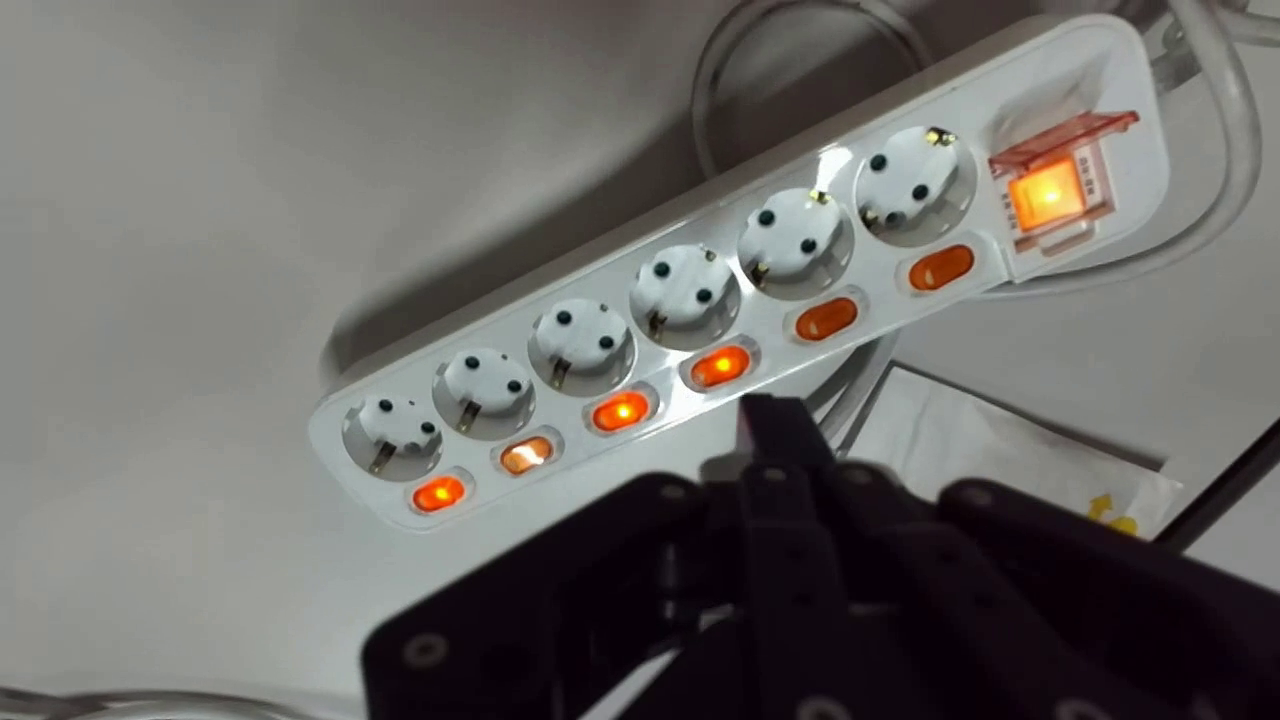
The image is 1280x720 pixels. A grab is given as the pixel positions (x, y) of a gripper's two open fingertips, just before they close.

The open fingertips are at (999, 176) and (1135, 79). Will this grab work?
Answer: Yes

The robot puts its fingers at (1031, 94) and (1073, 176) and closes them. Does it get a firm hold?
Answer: Yes

